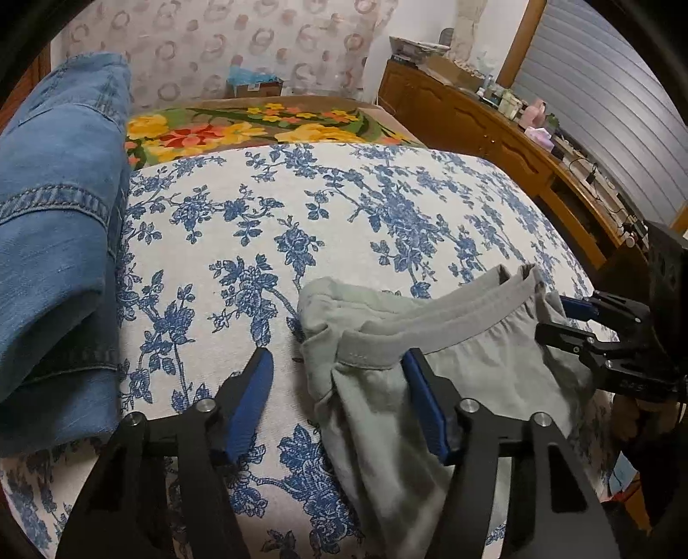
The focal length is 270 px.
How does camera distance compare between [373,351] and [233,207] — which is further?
[233,207]

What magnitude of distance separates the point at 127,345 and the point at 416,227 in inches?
8.39

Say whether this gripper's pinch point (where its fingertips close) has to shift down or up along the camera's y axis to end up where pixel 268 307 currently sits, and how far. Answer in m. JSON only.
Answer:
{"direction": "up", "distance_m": 0.025}

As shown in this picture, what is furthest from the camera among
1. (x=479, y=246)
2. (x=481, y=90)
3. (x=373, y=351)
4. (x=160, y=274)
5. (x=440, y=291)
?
(x=481, y=90)

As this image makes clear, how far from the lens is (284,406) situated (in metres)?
0.112

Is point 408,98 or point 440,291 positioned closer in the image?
point 440,291

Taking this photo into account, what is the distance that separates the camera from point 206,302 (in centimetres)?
13.0

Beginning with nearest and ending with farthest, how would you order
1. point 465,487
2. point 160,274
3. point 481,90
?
1. point 465,487
2. point 160,274
3. point 481,90

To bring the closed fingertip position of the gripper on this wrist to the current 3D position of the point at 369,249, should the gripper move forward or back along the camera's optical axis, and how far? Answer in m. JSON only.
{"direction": "forward", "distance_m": 0.045}

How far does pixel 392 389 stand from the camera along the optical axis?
0.100 meters

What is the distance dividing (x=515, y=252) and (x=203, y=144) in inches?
33.34

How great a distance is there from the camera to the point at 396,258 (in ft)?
0.579

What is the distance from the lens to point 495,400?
11.8 centimetres

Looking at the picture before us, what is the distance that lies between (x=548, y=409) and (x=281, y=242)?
208 mm

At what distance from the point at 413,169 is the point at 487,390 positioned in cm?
22.4

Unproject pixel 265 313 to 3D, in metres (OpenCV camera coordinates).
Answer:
(-0.037, 0.013, 0.135)

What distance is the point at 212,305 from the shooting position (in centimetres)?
13.0

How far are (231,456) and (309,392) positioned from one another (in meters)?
0.050

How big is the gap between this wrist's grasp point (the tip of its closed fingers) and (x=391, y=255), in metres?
0.083

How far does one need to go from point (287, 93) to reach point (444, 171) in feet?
5.565

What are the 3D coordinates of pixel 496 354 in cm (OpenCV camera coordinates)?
(9.5, 3.9, 13.4)

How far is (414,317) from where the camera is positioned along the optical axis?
13.0 cm

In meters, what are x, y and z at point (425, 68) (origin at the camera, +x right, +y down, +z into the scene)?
(0.572, -1.409, 1.184)

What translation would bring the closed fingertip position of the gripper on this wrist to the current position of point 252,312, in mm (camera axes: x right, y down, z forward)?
(-44, -22, 3)

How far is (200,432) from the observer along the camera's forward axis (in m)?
0.060

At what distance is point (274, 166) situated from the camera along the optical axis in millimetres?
208

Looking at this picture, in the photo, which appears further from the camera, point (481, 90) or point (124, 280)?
point (481, 90)
